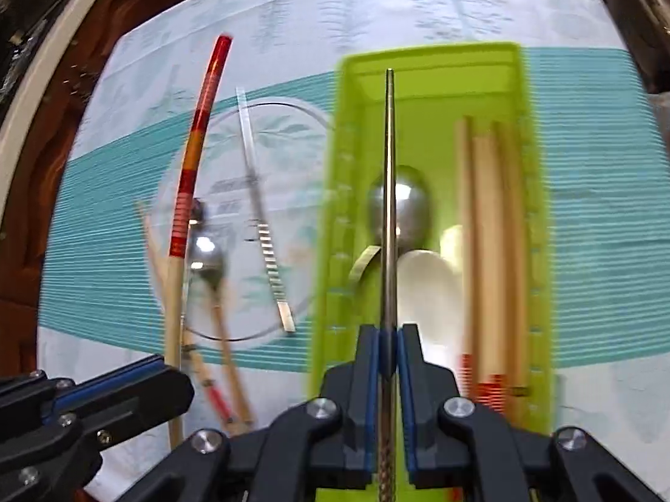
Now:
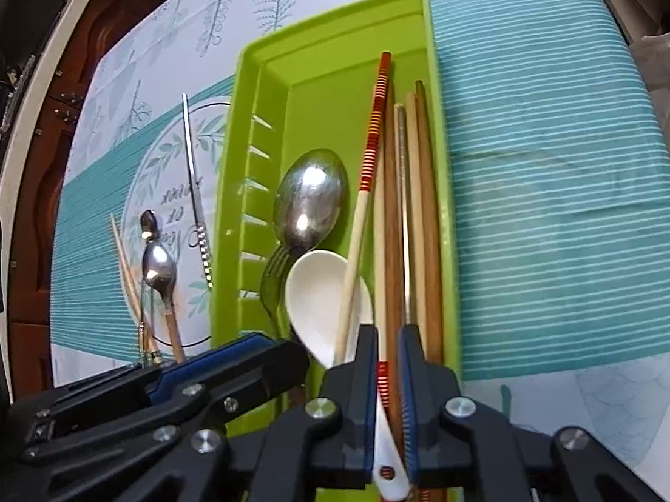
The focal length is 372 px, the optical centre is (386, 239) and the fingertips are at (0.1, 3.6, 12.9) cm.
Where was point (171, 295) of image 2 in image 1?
[218, 287]
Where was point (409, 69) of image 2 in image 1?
[488, 109]
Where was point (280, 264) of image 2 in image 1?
[368, 266]
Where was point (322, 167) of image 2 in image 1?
[406, 183]
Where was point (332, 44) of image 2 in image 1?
[423, 74]
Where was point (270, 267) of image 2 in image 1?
[358, 268]
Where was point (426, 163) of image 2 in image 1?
[509, 192]
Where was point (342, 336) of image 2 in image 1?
[440, 331]
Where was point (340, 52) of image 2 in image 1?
[426, 82]
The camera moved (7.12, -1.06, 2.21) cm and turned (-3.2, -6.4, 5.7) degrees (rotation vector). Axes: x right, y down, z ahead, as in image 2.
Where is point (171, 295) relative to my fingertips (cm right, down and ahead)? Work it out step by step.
Same point in image 1: (218, 287)
Lens distortion: too large to triangulate
Estimated depth ~ 24.5 cm
Right of the camera ~ -16.2 cm
Down from the camera ~ 4.2 cm
From the fingertips = (right, down, depth) - fingertips = (-16.2, 4.2, 24.5) - (0.1, 3.6, 12.9) = (-16.3, 0.6, 11.6) cm
Would closing now pinch that exact spot? no
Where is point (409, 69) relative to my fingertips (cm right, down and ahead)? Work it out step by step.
Same point in image 1: (488, 109)
Lens distortion: small
Corrected for the turn = (488, 109) rotated by (3.2, 6.4, -5.7) degrees = (522, 68)
Disparity in x = 522 - 409 = 113 px
Pixels from centre = 522 - 386 = 136 px
Depth = (focal length * move right - pixels from centre * move ahead) / disparity = (372 * 7.12 - 136 * 2.21) / 113 = (2648.64 - 300.56) / 113 = 2348.08 / 113 = 20.8 cm
Right of the camera ~ 1.4 cm
Down from the camera ~ -10.3 cm
From the fingertips = (right, down, depth) - fingertips = (1.4, -10.3, 20.8) - (0.1, 3.6, 12.9) = (1.3, -13.9, 7.9) cm
Would closing now pinch that exact spot? no
